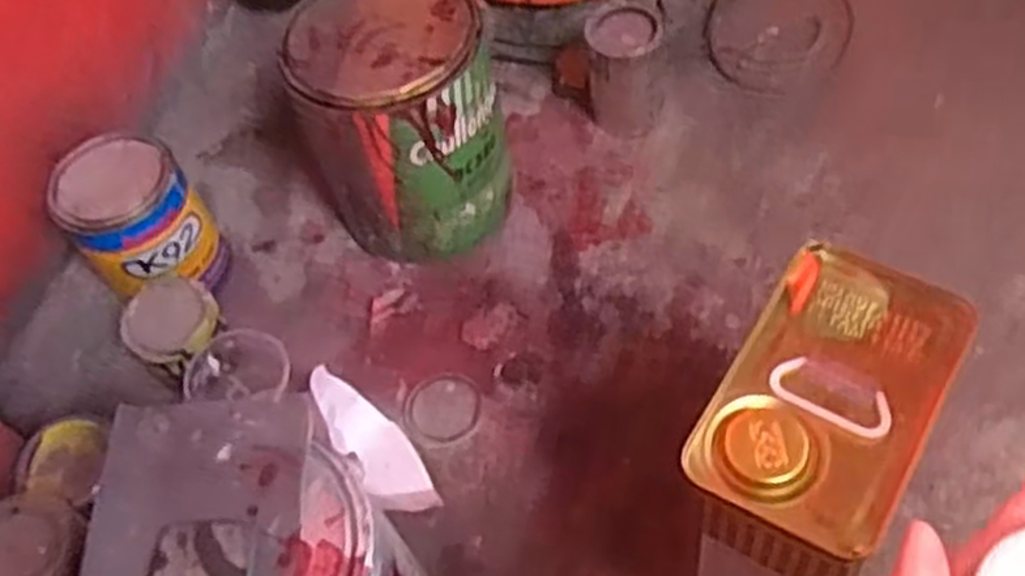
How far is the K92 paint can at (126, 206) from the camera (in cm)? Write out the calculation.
Opposite edges: (99, 136), (210, 287)
Actual size: about 16.2 cm
Apparent size = sqrt((210 - 99)^2 + (287 - 136)^2) = 187 px
Focal length: about 990 px
Distance from the camera = focal length * actual size / apparent size = 990 * 16.2 / 187 = 85.8 cm
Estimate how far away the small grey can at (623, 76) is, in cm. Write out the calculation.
Opposite edges: (628, 1), (616, 136)
Actual size: about 12.8 cm
Apparent size = sqrt((628 - 616)^2 + (136 - 1)^2) = 136 px
Distance from the camera = focal length * actual size / apparent size = 990 * 12.8 / 136 = 93.2 cm
